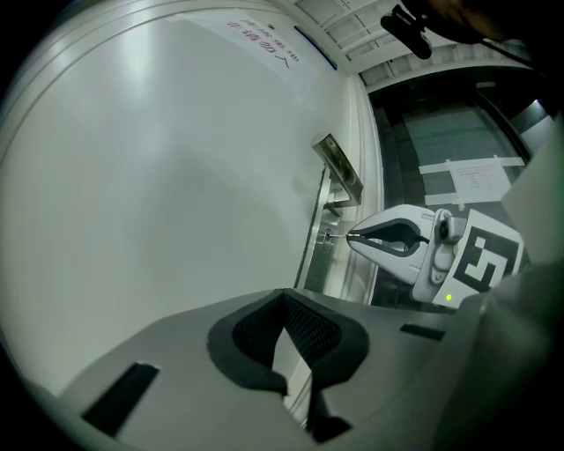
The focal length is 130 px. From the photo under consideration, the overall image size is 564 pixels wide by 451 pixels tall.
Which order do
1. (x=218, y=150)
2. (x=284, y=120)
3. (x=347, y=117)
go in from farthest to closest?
(x=347, y=117)
(x=284, y=120)
(x=218, y=150)

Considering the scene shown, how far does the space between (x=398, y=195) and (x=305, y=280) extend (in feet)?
1.78

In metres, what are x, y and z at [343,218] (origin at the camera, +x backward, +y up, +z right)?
(-0.251, 0.011, 0.119)

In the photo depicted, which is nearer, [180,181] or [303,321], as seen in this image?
[303,321]

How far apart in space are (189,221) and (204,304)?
8.1 cm

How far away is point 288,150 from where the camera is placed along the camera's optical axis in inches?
7.10

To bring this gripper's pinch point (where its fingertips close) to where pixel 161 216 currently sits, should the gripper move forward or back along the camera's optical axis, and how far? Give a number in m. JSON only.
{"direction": "back", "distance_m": 0.021}

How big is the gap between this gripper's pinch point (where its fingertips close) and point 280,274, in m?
0.06

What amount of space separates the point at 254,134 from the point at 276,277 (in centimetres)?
18.4

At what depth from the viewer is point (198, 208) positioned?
11.0 centimetres

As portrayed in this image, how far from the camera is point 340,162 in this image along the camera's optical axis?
14.4 cm

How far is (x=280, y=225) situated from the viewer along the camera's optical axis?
16.9 centimetres

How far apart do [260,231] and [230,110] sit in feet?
0.50

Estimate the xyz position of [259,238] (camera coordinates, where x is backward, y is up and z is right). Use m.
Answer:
(-0.150, -0.016, -0.027)

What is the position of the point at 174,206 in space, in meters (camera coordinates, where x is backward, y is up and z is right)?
(-0.096, 0.016, -0.095)

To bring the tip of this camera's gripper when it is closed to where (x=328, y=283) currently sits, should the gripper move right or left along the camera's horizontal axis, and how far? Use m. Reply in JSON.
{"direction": "right", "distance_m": 0.074}

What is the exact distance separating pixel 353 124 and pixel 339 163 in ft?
1.20

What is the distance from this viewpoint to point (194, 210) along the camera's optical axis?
10.7cm

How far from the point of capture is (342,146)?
29.6cm

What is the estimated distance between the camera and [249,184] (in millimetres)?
143

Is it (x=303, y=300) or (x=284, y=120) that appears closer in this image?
(x=303, y=300)

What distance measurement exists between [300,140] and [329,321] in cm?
23.6

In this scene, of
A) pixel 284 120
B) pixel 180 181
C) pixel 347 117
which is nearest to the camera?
pixel 180 181

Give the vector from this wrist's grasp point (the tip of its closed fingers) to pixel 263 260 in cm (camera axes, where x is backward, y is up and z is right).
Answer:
(-4.3, 1.1, -3.1)

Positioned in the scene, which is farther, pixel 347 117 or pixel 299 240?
pixel 347 117

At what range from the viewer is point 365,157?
0.31 m

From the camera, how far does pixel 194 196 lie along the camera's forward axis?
10.7 centimetres
